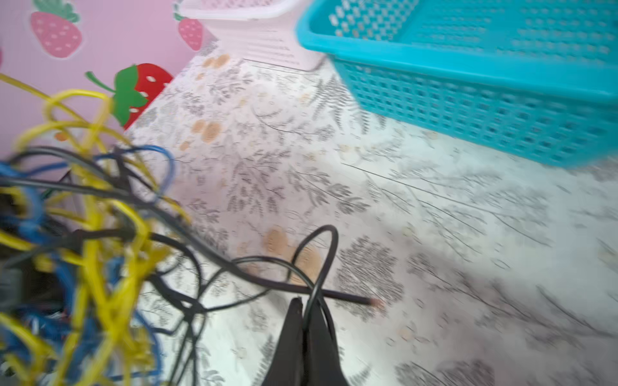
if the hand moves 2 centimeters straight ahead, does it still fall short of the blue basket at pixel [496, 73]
yes
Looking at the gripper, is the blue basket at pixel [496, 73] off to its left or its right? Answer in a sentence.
Compared with the jaws, the blue basket at pixel [496, 73] is off to the right.
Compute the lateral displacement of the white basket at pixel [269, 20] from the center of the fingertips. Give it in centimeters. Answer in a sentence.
The side-to-side move that centers the gripper on the white basket at pixel [269, 20] is 3.6 centimeters left.
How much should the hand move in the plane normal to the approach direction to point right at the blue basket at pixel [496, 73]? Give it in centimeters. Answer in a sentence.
The alignment correction needed for the blue basket at pixel [496, 73] in the end effector's frame is 9.5 centimeters right and 8.7 centimeters up.
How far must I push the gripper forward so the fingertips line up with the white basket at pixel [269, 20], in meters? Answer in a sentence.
Looking down the gripper's axis, the fingertips are behind the white basket at pixel [269, 20] by 0.227 meters.
